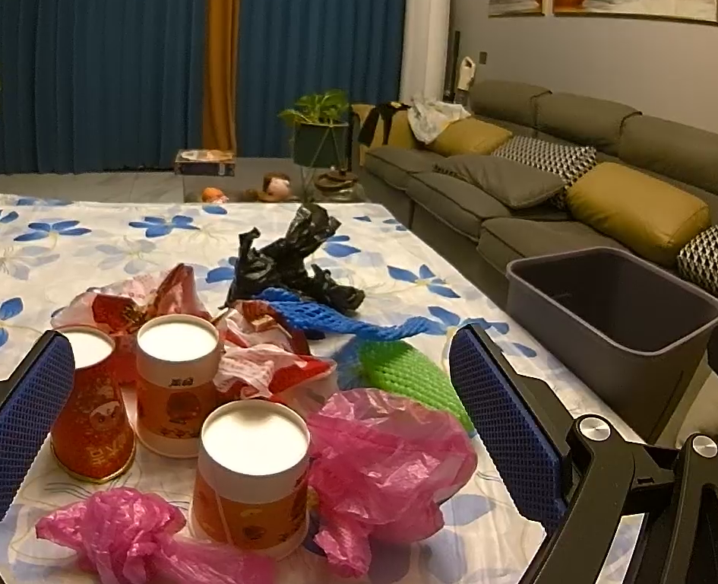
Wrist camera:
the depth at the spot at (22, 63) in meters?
Approx. 2.29 metres

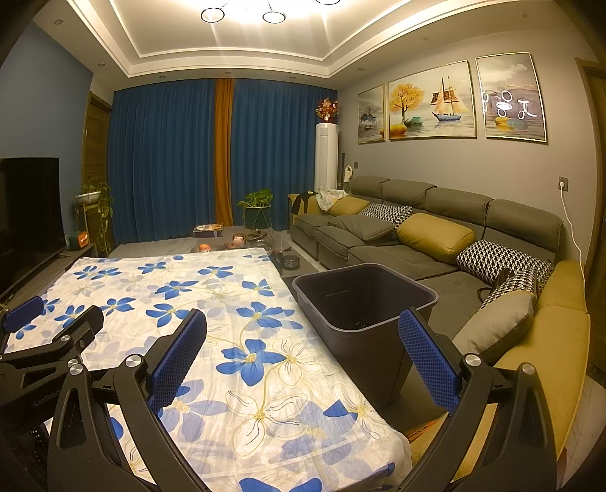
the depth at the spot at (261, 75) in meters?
Approx. 2.69 metres

